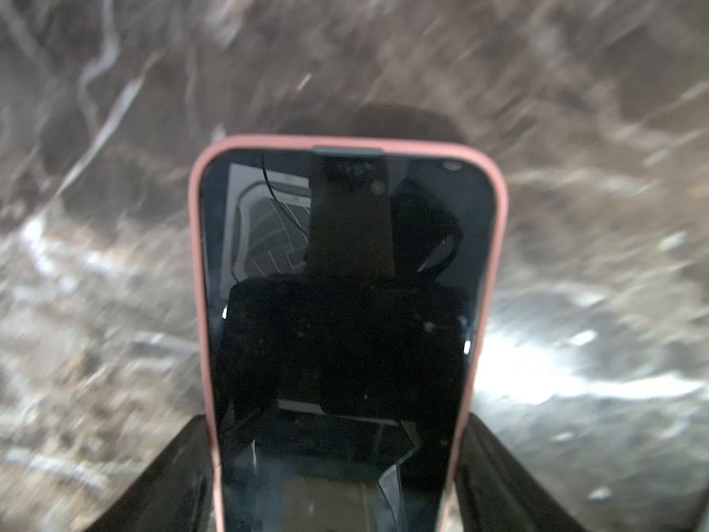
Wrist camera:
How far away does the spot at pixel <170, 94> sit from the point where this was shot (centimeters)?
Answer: Somewhere near 7.6 cm.
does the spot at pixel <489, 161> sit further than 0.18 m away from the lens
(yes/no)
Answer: no
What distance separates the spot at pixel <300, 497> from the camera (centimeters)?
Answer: It's roughly 10.0 cm from the lens.
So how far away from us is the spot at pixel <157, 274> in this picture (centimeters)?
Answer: Roughly 9.0 cm.
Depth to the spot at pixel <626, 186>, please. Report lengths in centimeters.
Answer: Roughly 7.7 cm from the viewpoint.
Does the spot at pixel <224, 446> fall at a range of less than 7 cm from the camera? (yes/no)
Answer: no
